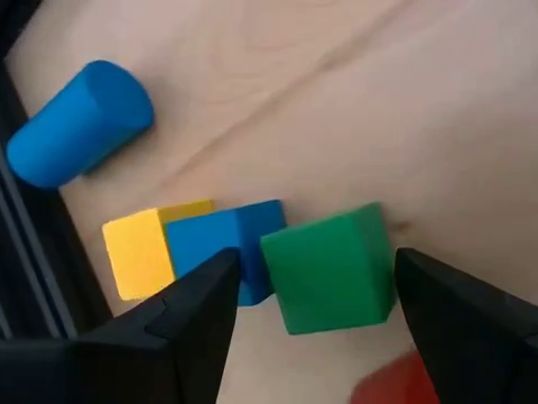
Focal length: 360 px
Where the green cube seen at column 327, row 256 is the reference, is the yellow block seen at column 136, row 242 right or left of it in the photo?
left
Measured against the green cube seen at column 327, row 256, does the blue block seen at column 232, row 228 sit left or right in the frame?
left
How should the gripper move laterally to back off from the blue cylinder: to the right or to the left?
right
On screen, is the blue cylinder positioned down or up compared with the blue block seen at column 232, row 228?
up
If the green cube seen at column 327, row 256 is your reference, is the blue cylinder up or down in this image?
up
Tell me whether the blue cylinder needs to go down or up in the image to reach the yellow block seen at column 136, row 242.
down
